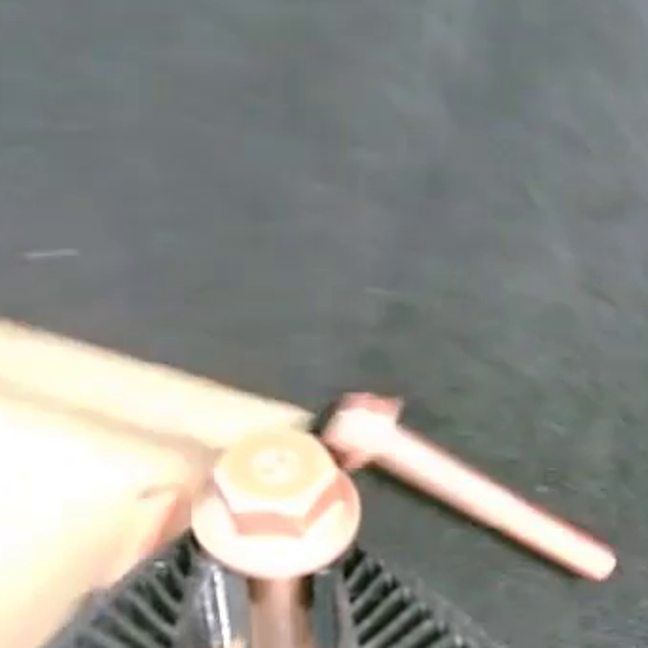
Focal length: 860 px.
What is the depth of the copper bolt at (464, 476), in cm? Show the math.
Physical size ≈ 6.5 cm
Endpoints: (333, 415), (582, 531)
Size in the image = √((582 - 333)² + (531 - 415)²) = 275 px
Distance from the camera = focal length × physical size / size in the image = 860 × 6.5 / 275 = 20.3 cm
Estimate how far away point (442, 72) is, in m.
0.183
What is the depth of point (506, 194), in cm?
18.8
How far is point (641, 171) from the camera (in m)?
0.183
